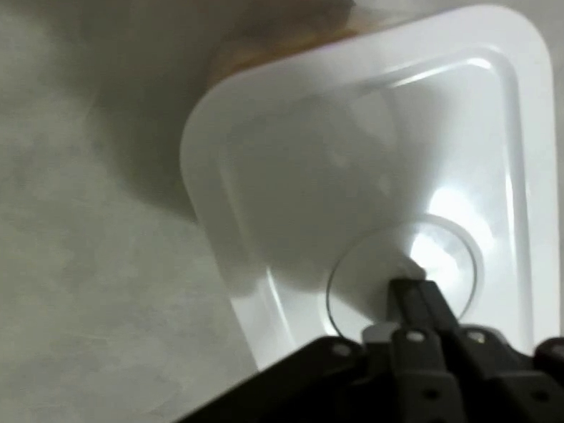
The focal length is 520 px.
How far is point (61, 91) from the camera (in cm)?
27.8
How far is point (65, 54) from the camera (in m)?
0.270
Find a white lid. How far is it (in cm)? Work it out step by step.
Pixel: (369, 148)
Endpoints: (191, 198), (555, 175)
Size in the image = sqrt((555 - 191)**2 + (198 - 175)**2) = 365 px
Real size ~ 11.3 cm
Distance from the camera = focal length * real size / size in the image = 520 * 11.3 / 365 = 16.1 cm
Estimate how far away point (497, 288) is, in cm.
18.3
